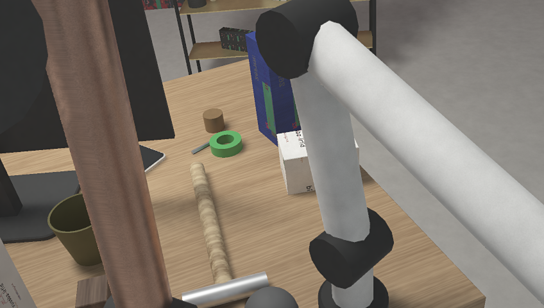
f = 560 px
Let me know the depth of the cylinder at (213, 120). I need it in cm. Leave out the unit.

104.9

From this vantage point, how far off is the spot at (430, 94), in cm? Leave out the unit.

265.0

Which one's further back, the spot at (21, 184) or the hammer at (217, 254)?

spot at (21, 184)

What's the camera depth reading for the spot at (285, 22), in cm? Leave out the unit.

47.8

